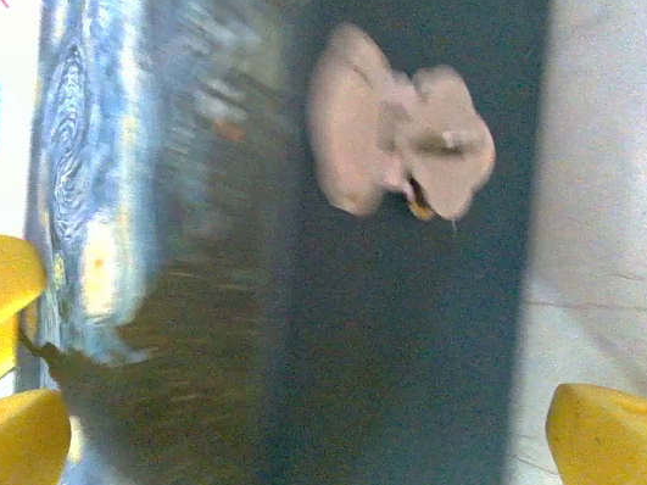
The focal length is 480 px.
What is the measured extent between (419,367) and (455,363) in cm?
1.0

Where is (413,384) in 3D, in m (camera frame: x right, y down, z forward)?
(0.017, 0.027, 0.094)

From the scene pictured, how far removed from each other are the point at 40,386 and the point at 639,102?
15.5cm

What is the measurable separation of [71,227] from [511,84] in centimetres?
10.7

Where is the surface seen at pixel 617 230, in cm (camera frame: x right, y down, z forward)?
(6.0, -0.2, 10.1)

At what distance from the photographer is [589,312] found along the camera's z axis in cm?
10.4

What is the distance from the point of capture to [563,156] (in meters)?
0.11

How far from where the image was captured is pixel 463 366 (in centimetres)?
10.2

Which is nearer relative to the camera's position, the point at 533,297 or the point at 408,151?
the point at 408,151

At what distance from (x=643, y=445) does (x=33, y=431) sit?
9.8 cm

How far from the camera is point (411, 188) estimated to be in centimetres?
9.0

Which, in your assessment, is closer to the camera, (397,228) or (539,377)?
(397,228)

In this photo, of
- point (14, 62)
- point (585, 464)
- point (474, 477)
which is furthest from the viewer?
point (14, 62)

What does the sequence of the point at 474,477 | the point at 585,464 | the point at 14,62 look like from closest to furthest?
the point at 585,464 → the point at 474,477 → the point at 14,62

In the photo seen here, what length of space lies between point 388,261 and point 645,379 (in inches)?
2.25

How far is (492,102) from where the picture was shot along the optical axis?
10.3 centimetres

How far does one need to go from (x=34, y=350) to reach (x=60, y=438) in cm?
4.8

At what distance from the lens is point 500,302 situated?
0.353ft

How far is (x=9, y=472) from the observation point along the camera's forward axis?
0.247 feet

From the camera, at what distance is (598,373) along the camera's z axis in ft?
0.34

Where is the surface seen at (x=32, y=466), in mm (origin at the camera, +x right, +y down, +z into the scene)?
(-51, 39, 81)

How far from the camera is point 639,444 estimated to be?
0.237 feet

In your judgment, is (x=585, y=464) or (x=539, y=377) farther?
(x=539, y=377)
